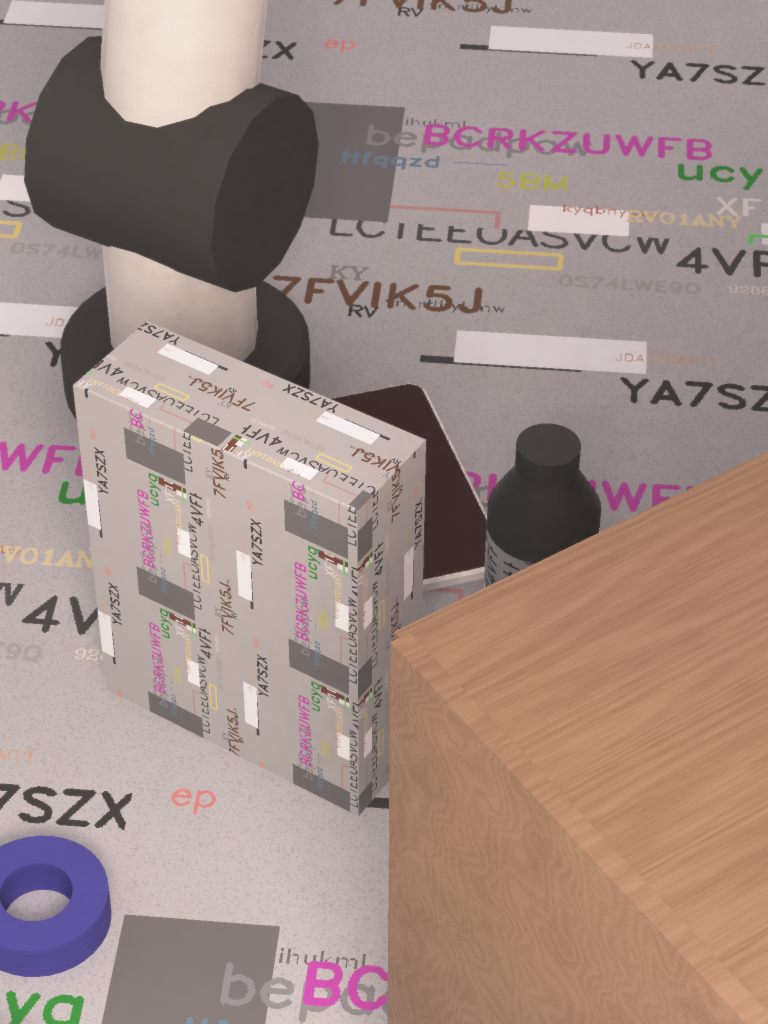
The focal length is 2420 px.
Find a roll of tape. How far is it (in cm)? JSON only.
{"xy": [64, 929], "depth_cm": 104.9}
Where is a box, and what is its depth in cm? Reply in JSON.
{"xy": [251, 557], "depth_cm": 104.6}
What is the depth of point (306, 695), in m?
1.08
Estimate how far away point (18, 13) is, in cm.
162.8
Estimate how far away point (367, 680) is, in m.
1.06
